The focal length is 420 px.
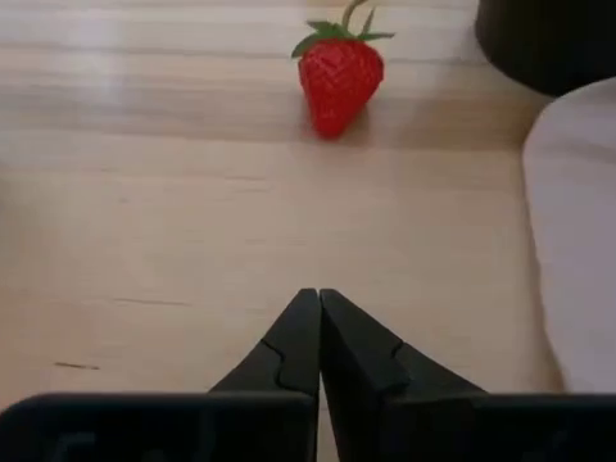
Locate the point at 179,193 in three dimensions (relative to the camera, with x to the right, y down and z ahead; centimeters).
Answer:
(-4.9, -1.4, 15.7)

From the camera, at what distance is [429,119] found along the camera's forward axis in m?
0.174

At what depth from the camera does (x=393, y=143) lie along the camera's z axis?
169mm

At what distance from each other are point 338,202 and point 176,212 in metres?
0.060

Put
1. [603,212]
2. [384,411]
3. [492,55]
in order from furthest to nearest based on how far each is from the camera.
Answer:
[492,55] → [603,212] → [384,411]

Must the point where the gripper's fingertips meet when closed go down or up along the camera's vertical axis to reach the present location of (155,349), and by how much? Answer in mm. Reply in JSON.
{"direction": "down", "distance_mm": 18}

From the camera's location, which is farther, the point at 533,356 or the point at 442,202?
the point at 442,202

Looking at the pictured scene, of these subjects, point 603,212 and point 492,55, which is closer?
point 603,212

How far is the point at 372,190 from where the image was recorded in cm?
15.7

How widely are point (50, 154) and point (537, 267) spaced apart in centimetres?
18.9

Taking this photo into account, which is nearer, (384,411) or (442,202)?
(384,411)

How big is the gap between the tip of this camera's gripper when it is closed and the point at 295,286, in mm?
31

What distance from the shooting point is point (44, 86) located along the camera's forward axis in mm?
184

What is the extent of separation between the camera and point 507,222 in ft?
0.496

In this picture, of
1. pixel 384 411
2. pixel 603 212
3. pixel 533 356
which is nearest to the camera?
pixel 384 411

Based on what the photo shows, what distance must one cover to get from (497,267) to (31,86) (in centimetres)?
21.2

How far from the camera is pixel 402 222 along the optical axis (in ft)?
0.496

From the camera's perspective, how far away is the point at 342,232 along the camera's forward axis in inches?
5.86

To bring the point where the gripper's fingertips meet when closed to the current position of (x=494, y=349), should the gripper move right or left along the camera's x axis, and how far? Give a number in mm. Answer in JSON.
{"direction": "right", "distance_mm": 53}

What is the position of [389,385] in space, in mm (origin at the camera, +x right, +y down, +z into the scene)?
(12, 23, 62)

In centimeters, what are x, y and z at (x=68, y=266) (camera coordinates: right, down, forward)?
(-8.5, 1.2, 14.1)

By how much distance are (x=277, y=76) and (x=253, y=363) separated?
0.499ft

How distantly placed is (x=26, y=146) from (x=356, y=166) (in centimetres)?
13.7

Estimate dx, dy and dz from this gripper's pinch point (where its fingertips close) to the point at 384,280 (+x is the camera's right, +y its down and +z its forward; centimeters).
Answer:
(2.1, -0.3, 3.1)

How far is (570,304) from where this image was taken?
0.134 meters

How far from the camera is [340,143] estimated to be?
0.552 ft
